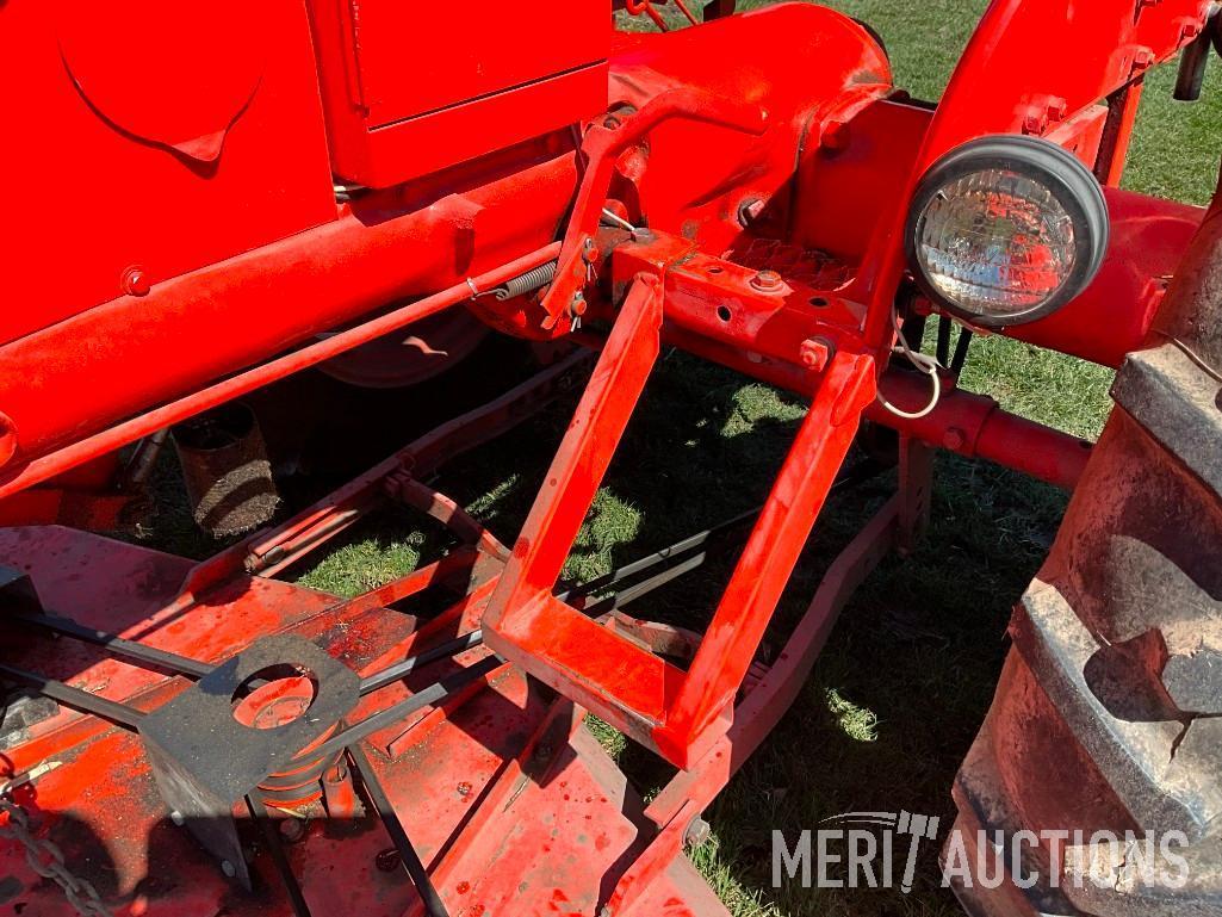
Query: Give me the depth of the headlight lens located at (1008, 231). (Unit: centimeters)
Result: 101.0
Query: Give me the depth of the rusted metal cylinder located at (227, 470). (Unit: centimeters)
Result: 151.6
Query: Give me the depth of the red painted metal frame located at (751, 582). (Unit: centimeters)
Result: 112.4
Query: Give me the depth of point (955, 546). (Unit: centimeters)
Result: 184.4
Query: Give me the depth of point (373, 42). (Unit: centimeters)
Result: 103.5
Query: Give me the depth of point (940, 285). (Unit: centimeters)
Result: 103.9
